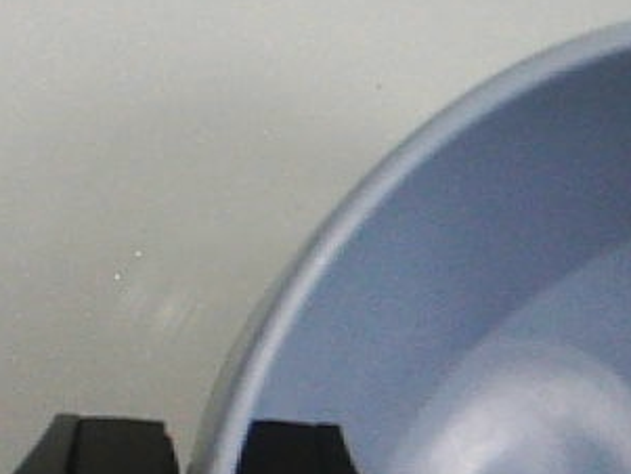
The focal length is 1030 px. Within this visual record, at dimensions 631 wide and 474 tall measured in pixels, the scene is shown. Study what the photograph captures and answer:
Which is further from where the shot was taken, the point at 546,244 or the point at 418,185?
the point at 546,244

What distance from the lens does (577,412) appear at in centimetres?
17.1

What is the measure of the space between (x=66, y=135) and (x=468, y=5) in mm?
92

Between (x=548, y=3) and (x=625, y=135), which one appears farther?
(x=548, y=3)

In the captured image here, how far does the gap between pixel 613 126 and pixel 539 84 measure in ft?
0.058

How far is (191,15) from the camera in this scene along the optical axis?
21.4 centimetres

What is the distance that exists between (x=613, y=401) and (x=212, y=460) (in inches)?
3.50

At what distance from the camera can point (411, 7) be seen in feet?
0.743

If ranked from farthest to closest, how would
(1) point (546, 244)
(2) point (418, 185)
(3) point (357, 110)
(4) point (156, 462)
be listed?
(3) point (357, 110) > (1) point (546, 244) > (2) point (418, 185) > (4) point (156, 462)

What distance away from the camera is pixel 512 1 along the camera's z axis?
0.233 m

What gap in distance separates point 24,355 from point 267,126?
69 mm

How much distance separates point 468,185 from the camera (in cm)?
14.0

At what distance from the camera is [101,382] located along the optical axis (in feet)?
0.669

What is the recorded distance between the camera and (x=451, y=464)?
0.165 metres

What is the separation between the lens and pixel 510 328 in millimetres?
166

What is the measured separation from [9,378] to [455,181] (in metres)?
0.106

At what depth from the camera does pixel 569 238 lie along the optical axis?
0.159 metres

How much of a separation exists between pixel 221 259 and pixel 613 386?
80 mm

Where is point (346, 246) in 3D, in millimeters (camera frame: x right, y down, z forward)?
(4, 1, 129)

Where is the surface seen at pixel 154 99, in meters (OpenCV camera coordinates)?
(-0.033, -0.028, 0.211)

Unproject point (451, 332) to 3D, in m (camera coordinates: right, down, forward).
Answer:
(0.020, 0.015, 0.159)

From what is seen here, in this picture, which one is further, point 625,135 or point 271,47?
point 271,47

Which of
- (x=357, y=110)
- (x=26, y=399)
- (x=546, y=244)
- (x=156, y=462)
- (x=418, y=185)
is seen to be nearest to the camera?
(x=156, y=462)
